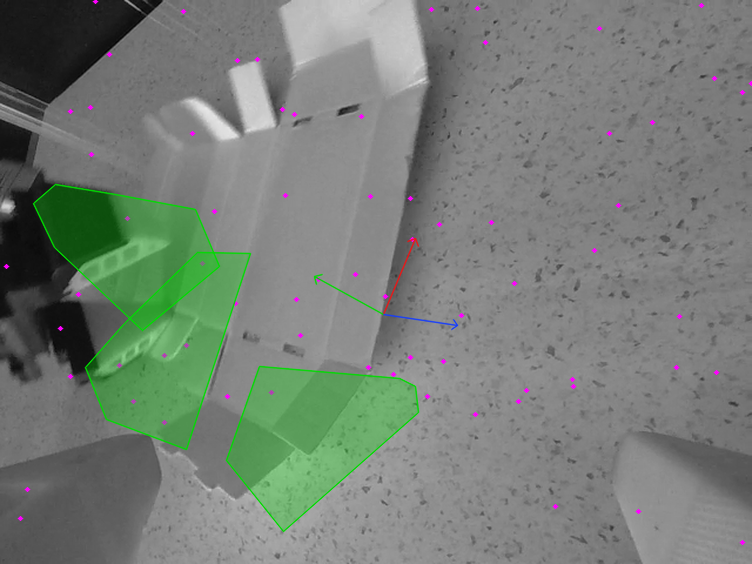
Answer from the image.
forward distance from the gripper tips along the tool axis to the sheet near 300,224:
204 millimetres.
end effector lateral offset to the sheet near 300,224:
Left by 50 millimetres.
